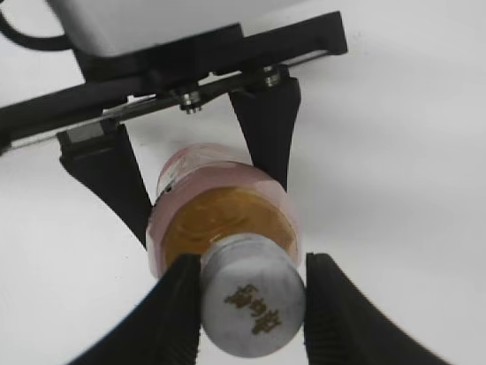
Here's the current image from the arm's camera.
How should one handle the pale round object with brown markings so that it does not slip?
It should be held evenly from opposite sides with gentle, steady pressure.
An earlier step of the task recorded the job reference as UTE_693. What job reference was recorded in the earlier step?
The recorded job reference was UTE_693.
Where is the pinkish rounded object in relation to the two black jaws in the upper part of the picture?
Between the two jaws.
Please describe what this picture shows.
A black mechanical gripper at the top has its jaws on either side of a pinkish rounded object with an orange-brown inner area, while a pale round object with brown markings appears between dark fingers at the bottom, against a plain whitish surface.
